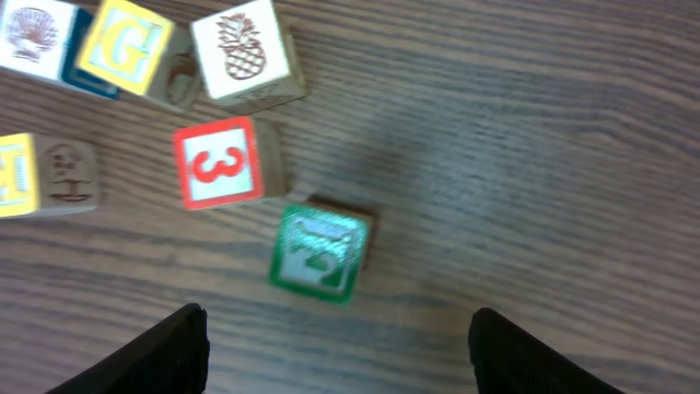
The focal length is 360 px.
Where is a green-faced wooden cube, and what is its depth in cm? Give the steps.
Pixel: (324, 234)
Endpoints: (277, 242), (363, 261)
Span in pixels = √((363 − 277)² + (261 − 242)²) = 88 px
Actual span ≈ 3.0 cm
Depth = focal length × actual span / span in pixels = 360 × 3.0 / 88 = 12.3 cm
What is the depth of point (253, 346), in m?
0.154
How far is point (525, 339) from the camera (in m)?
0.073
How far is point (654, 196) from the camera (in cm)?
13.7
